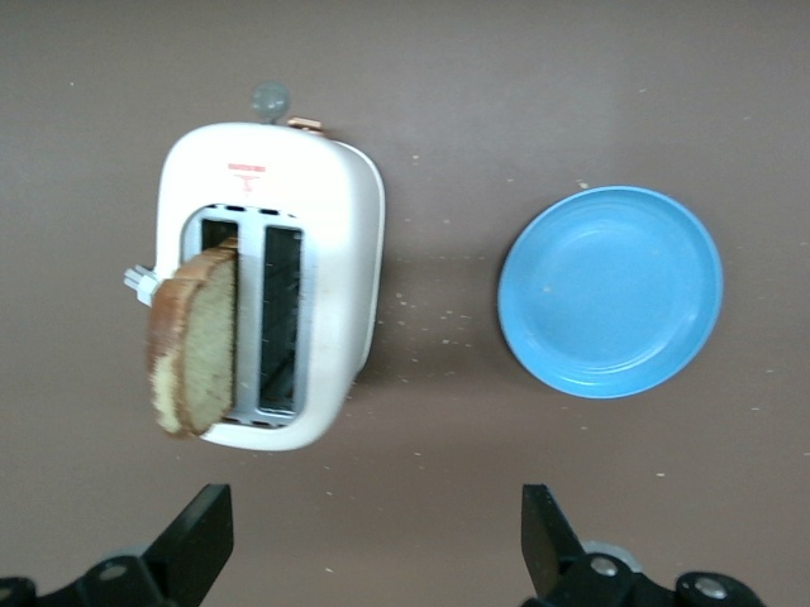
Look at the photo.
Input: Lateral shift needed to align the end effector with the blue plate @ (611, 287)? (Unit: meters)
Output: 0.20 m right.
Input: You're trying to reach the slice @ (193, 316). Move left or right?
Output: Left.
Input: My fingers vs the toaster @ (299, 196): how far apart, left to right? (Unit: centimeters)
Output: 6 cm left.
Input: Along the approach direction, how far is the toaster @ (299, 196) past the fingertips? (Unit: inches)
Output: 6 in.
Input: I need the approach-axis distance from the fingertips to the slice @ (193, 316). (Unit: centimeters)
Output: 10 cm.
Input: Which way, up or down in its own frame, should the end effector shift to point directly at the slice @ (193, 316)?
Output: Up.
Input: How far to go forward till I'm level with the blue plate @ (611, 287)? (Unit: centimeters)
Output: 30 cm.
